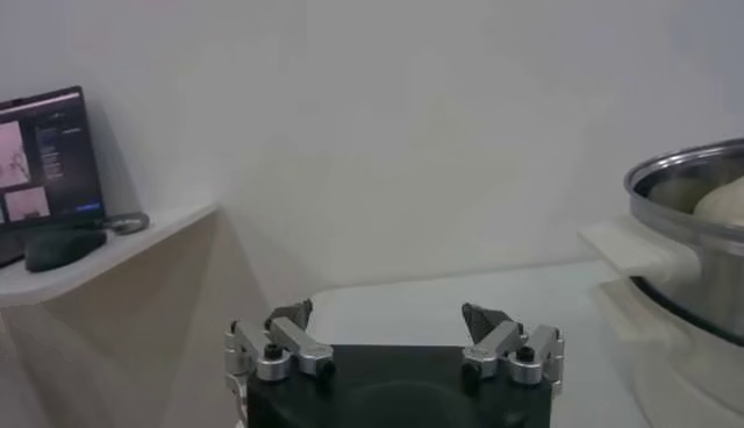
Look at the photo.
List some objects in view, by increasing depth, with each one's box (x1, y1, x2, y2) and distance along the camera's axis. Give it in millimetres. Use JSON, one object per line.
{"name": "white steamer pot", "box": [580, 140, 744, 428], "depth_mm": 263}
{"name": "white wall shelf", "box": [0, 204, 216, 307], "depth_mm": 451}
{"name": "black computer mouse", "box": [24, 230, 107, 272], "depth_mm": 498}

